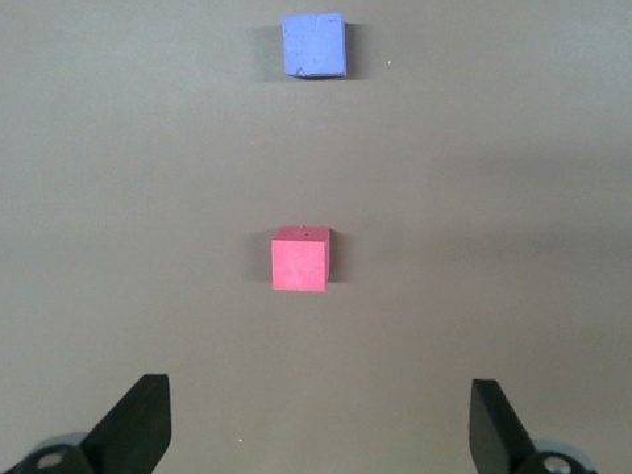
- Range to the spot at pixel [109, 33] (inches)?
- Depth: 23.2 inches.
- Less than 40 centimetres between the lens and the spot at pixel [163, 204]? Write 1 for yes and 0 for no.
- 0
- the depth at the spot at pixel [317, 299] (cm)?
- It's 64.7 centimetres away.
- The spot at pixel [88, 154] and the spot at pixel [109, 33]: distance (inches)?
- Just about 5.7 inches.
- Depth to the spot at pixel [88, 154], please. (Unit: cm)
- 62.9 centimetres or so.
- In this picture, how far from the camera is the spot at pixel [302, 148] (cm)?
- The depth is 59.9 centimetres.
